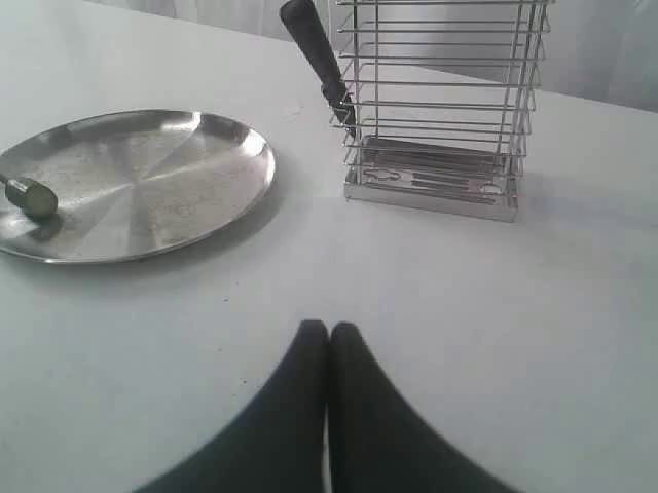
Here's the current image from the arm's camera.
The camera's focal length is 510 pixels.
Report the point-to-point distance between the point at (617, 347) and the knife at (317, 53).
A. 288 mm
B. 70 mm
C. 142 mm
A

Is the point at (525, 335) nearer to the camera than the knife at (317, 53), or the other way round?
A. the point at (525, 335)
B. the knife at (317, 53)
A

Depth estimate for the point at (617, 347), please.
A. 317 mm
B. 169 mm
A

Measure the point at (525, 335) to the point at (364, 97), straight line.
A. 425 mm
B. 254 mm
A

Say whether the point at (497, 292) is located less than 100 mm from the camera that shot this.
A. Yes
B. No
B

